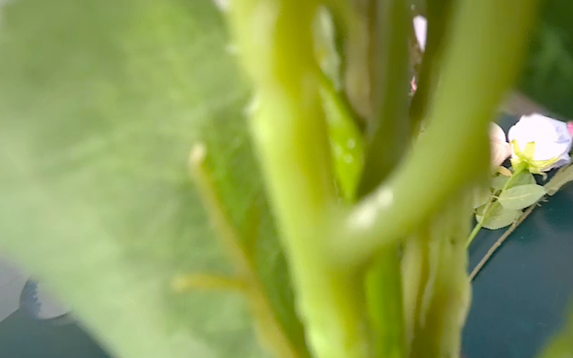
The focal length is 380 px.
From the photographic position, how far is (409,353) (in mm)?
92

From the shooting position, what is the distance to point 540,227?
38.0 cm

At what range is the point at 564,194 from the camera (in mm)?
393

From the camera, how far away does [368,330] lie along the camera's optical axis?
0.263ft

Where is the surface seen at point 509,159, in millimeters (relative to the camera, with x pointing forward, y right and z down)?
(425, 274, -19)

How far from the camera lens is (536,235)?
376 millimetres

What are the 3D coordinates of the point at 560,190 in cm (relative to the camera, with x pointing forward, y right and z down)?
(39.7, 32.5, 1.8)

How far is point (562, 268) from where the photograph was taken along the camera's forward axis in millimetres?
341

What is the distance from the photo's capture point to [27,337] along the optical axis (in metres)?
0.569

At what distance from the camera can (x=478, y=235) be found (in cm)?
40.4

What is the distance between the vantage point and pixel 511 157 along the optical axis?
0.419 metres

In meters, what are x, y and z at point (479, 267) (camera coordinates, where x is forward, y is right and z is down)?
(0.378, 0.201, 0.089)
